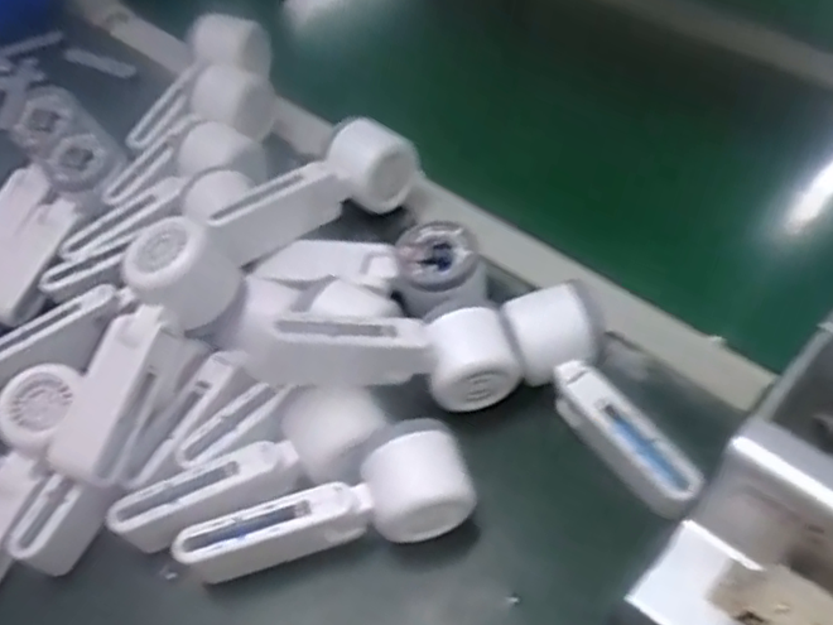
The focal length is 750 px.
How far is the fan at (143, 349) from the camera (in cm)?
45.3
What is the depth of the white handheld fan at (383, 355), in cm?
46.0
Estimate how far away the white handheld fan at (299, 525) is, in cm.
43.9
